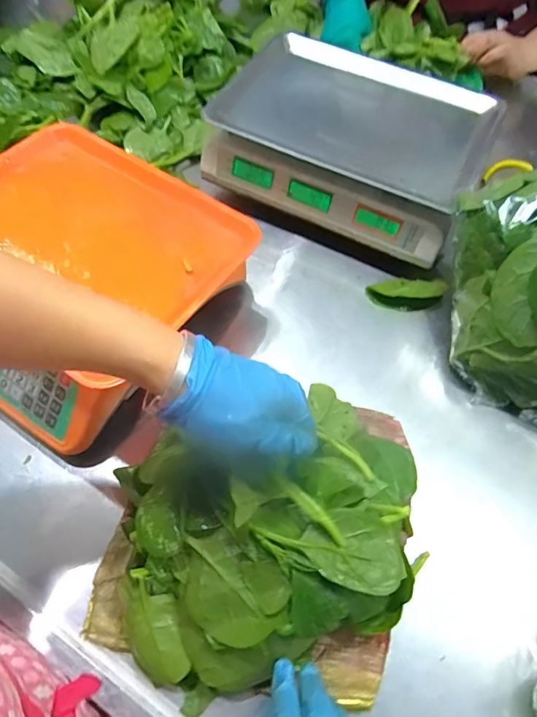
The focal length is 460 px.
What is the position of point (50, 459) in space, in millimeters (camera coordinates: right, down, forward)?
(-220, 102, 465)

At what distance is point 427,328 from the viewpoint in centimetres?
58.0

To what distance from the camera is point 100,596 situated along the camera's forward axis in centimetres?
40.2

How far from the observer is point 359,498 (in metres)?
0.38

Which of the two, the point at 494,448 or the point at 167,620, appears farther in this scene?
the point at 494,448

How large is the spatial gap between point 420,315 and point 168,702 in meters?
0.48

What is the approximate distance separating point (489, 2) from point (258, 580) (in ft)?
3.23

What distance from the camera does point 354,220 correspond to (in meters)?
0.58

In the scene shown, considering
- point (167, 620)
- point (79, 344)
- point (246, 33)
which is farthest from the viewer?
point (246, 33)

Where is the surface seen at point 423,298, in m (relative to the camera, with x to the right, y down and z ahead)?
(0.194, -0.075, 0.576)

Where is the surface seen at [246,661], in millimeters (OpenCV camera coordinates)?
(-17, 234, 356)

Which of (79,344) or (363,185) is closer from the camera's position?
(79,344)

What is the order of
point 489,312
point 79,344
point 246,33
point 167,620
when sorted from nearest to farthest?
1. point 79,344
2. point 167,620
3. point 489,312
4. point 246,33

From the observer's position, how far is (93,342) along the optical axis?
0.25 m

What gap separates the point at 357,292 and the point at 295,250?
103mm

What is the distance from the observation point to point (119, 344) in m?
0.26

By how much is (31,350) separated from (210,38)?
71.6cm

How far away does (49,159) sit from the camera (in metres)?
0.53

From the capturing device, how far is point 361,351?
0.56m

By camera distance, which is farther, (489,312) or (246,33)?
(246,33)

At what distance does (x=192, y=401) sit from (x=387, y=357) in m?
0.34

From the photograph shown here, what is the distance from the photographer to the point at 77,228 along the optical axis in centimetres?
49.7

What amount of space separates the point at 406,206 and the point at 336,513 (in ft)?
1.20
